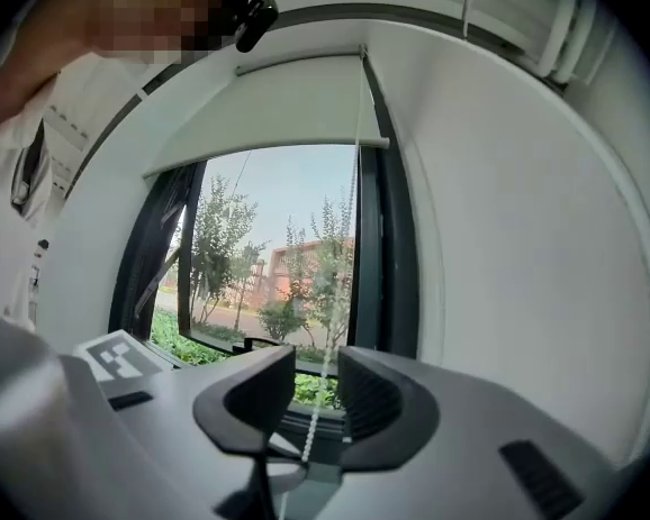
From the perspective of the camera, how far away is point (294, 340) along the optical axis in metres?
0.479

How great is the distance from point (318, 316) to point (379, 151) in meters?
0.454

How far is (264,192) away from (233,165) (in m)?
0.220

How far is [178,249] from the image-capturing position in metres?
0.534

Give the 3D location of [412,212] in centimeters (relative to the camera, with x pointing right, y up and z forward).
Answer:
(14.2, 7.7, 25.7)

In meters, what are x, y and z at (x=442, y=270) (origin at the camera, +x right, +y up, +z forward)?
(0.128, -0.011, 0.166)

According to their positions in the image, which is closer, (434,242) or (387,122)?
(434,242)

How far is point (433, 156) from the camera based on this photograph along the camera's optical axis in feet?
0.574

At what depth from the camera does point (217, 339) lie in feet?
1.698

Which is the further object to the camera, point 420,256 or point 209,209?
point 209,209

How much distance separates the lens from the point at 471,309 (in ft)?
0.362

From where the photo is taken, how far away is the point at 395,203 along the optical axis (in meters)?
0.268

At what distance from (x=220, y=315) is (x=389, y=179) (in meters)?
0.641

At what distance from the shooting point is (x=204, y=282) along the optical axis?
55.1cm

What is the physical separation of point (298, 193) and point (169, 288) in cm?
61.4

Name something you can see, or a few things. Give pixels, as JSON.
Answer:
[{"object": "chain", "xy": [352, 203]}, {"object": "white roller blind", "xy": [262, 120]}]

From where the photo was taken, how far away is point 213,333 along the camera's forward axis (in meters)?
0.524
